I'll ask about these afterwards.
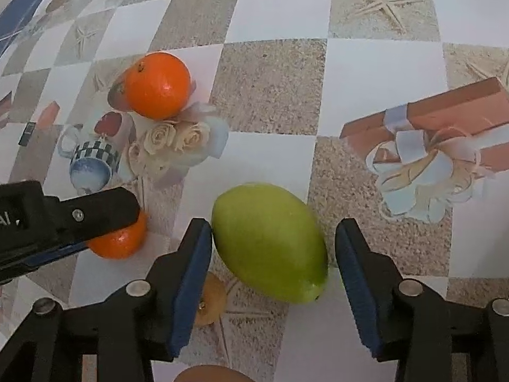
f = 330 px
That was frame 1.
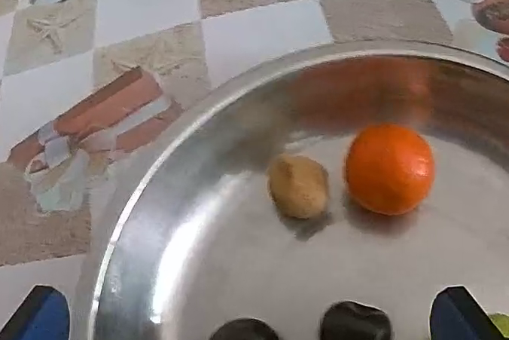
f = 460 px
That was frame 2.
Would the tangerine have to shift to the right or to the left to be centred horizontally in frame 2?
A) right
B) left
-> B) left
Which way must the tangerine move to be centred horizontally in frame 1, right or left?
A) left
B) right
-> B) right
